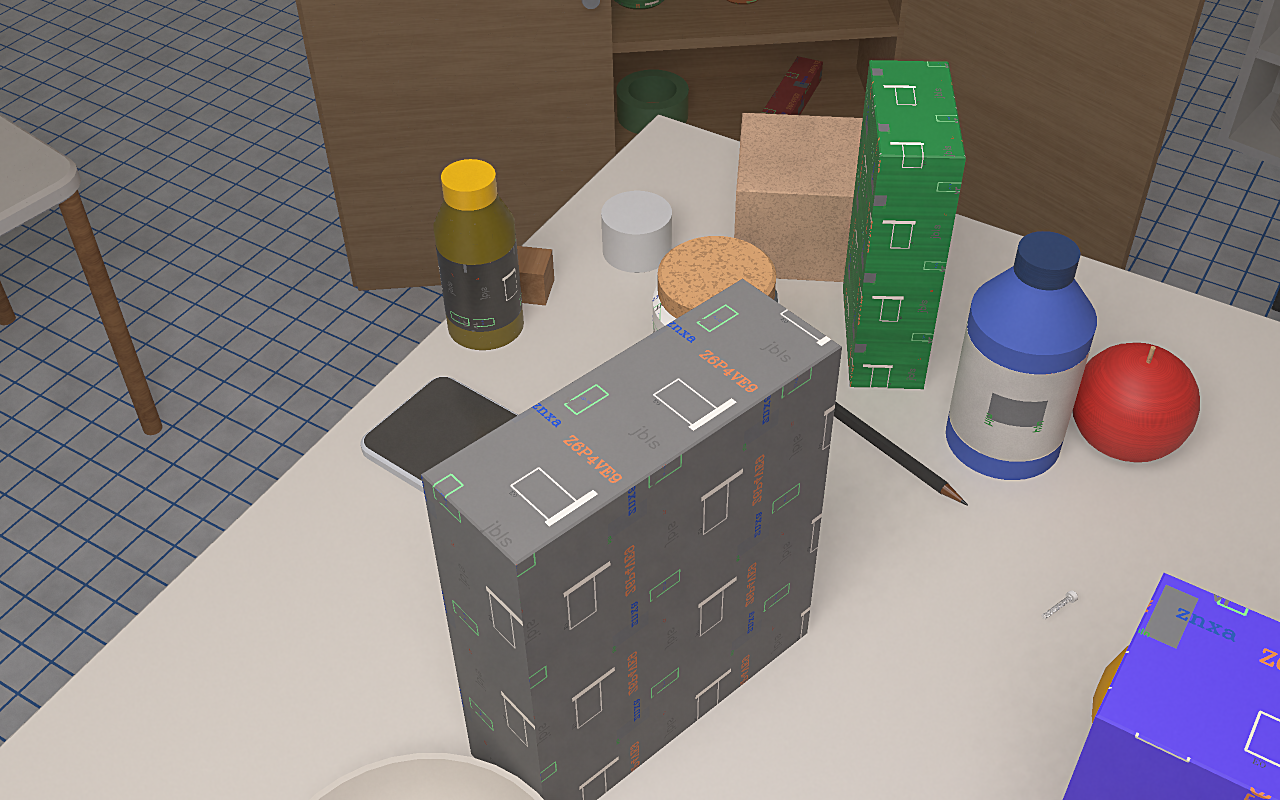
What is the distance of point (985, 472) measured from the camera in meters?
0.775

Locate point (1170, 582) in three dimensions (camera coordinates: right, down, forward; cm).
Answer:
(18.3, 6.3, 49.2)

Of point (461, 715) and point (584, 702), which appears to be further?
point (461, 715)

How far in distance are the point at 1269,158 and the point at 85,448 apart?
2.032m

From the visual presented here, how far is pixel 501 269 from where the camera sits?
81.4cm

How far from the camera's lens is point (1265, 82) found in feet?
8.470

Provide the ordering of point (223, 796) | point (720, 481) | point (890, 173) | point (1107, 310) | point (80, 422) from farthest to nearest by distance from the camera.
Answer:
point (80, 422) > point (1107, 310) > point (890, 173) > point (223, 796) > point (720, 481)

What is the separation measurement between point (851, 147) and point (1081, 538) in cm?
28.2

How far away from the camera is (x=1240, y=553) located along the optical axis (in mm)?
736

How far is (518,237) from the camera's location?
7.418ft

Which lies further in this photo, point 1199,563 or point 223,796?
point 1199,563

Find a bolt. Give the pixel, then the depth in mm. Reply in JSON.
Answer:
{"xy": [1067, 599], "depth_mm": 712}

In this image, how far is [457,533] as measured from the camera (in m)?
0.522

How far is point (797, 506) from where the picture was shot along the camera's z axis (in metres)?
0.618

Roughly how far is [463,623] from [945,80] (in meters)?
0.394

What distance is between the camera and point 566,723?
0.580 meters

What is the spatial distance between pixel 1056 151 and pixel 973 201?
0.190m

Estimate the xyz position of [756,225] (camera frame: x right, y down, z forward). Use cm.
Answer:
(7.1, -10.6, 86.5)

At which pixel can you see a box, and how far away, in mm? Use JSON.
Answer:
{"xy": [901, 221], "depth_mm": 738}
